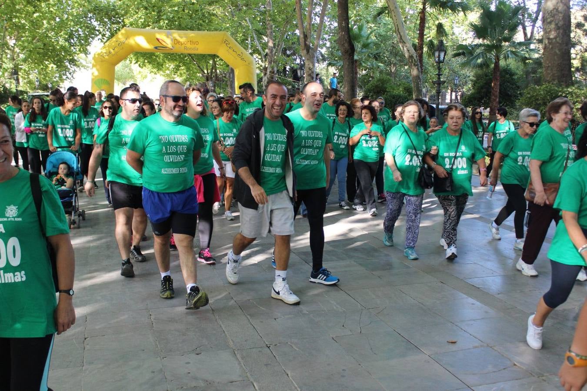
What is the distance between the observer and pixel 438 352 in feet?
13.7

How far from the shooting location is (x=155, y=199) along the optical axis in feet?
16.2

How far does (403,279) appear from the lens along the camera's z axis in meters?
6.00

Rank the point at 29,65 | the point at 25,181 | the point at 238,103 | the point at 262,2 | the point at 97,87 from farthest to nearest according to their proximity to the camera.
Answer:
1. the point at 29,65
2. the point at 262,2
3. the point at 97,87
4. the point at 238,103
5. the point at 25,181

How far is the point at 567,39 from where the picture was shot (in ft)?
44.7

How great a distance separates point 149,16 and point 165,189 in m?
25.8

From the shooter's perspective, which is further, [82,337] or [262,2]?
[262,2]

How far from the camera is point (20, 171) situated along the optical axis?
8.29ft

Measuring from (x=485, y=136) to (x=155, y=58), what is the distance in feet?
67.7

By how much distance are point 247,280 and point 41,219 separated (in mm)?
3574

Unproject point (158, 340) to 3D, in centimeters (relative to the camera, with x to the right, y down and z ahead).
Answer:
(-105, 113, 435)

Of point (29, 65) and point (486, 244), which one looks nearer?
point (486, 244)

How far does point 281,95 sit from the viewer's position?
5070 mm

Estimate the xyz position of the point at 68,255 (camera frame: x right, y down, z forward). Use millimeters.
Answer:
(-1056, 282, 2621)

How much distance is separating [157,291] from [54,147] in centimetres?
543

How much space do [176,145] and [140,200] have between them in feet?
4.55

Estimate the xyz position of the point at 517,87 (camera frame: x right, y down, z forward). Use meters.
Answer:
(11.99, -5.76, 29.94)

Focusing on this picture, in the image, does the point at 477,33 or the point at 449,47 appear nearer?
the point at 477,33

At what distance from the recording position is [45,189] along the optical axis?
99.0 inches

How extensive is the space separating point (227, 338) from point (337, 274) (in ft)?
6.77

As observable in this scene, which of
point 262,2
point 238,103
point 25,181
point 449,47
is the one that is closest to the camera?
point 25,181

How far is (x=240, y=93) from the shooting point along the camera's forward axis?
11.6 metres

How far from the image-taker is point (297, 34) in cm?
3112
